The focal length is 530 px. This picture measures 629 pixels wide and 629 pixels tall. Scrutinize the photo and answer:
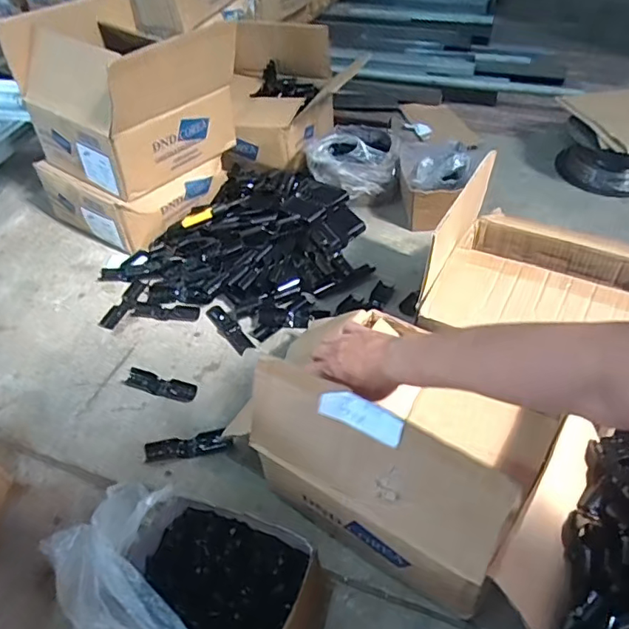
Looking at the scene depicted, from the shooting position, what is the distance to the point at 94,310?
102.5 centimetres

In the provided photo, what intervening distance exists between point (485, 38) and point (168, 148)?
122.0 centimetres

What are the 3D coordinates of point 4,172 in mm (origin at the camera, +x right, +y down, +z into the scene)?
(-785, -359, 1394)

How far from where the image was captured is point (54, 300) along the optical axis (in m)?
1.06

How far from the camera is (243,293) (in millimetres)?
987

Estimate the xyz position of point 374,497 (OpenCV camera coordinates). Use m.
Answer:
(0.064, 0.197, 0.566)

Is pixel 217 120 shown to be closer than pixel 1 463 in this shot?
No

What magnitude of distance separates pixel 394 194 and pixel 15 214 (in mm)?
877

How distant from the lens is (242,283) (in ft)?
3.23

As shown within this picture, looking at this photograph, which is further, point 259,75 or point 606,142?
point 259,75

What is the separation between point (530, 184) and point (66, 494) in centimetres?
115.5

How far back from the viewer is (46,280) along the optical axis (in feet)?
3.62

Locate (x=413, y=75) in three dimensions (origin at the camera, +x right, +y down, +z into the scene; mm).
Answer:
(292, -701, 1588)

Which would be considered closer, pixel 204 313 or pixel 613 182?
pixel 204 313

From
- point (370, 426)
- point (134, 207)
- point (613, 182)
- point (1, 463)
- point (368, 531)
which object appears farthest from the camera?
point (613, 182)

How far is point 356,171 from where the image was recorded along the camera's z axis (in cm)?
115.9

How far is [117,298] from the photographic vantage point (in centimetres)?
104.5

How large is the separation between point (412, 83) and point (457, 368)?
1.32 metres

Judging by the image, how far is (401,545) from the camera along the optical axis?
572 millimetres

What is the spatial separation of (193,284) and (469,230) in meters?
0.52

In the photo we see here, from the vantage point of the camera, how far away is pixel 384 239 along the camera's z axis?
3.686 ft

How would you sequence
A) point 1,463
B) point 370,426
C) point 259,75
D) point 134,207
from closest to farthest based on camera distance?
point 370,426 < point 1,463 < point 134,207 < point 259,75

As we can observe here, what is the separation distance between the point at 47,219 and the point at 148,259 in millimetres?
316
